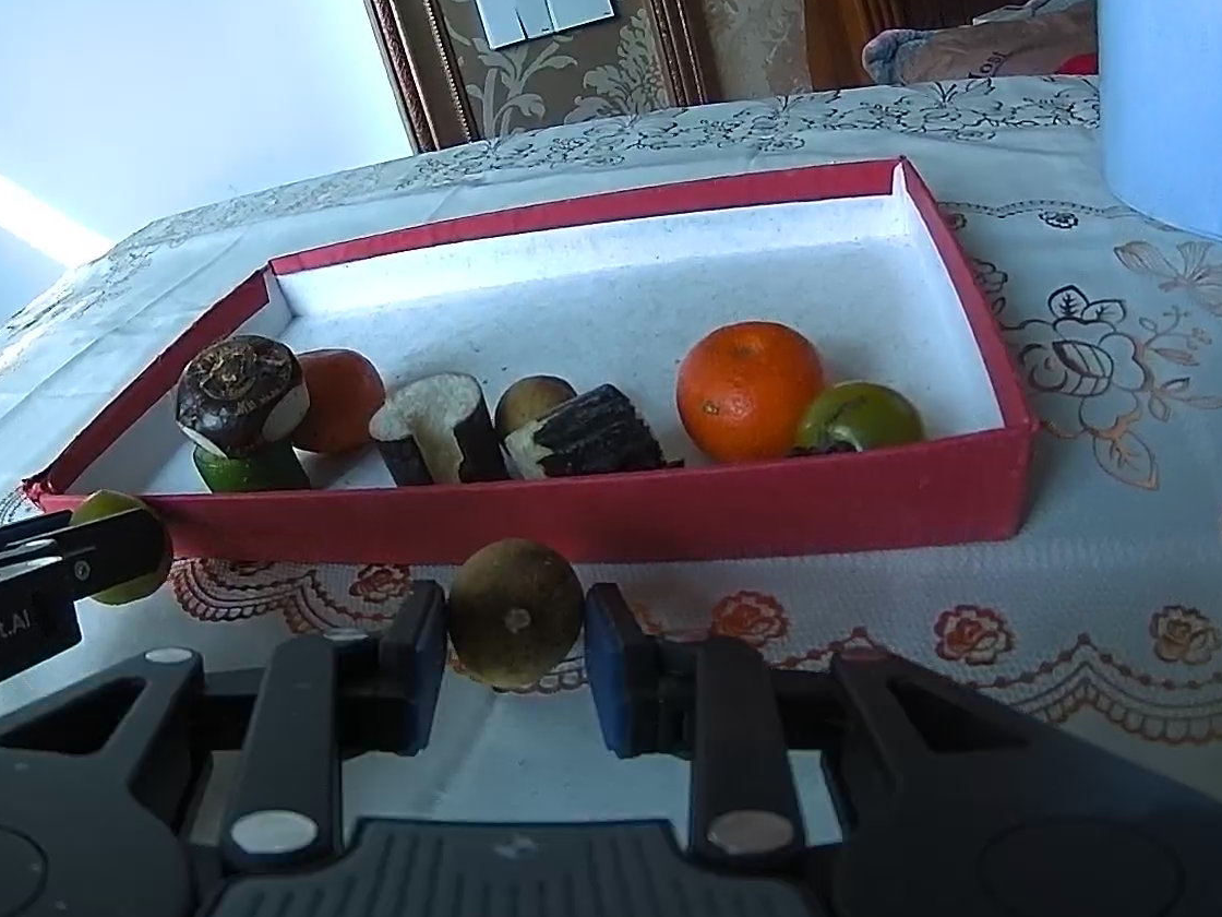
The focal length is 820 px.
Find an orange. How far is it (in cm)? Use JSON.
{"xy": [346, 392], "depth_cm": 27.8}
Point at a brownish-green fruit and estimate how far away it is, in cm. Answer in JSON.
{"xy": [515, 608], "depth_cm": 13.4}
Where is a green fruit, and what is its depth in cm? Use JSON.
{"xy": [854, 416], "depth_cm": 17.9}
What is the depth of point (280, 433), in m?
0.248
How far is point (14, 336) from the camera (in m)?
0.629
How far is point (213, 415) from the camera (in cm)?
23.9
